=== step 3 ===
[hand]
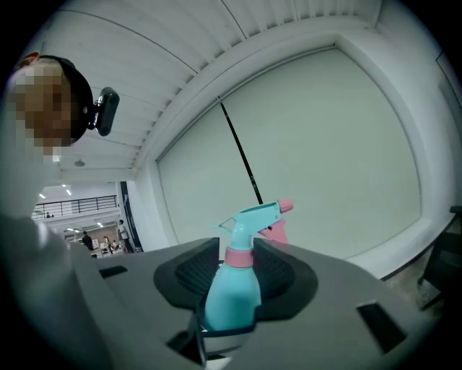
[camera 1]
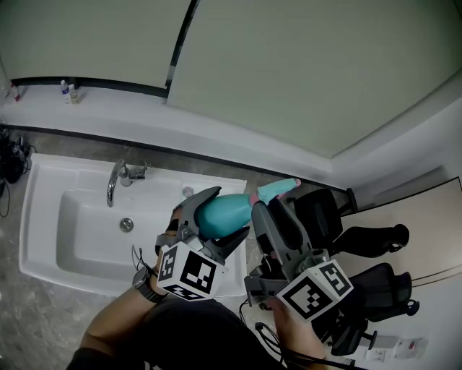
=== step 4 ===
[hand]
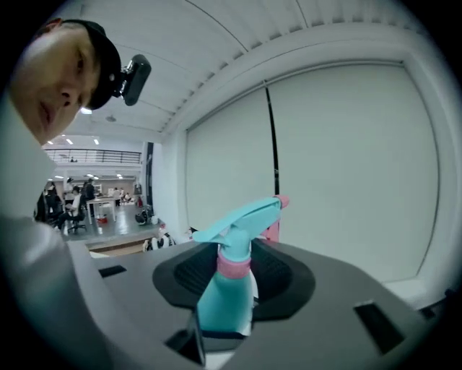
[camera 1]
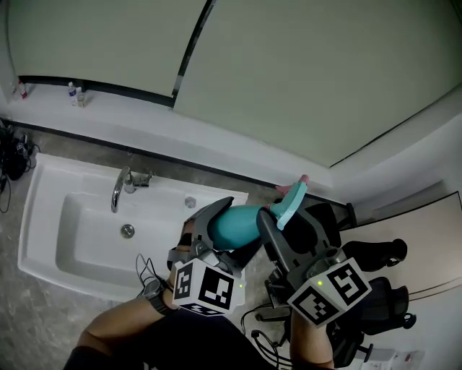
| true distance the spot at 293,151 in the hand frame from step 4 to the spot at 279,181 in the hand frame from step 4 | 30.0cm |
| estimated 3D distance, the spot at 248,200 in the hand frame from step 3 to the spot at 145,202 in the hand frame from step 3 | 235.9cm |
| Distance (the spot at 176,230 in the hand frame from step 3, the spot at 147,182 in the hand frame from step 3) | 118.5cm |
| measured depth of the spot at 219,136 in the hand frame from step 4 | 146.3cm |
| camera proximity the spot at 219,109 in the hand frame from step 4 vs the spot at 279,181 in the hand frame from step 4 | the spot at 279,181 in the hand frame from step 4 |
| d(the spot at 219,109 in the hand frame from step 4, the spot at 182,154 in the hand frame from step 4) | 114.6cm |
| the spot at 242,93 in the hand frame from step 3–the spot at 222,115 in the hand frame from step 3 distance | 35.6cm |
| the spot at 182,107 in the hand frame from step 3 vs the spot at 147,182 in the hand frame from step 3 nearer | the spot at 182,107 in the hand frame from step 3 |
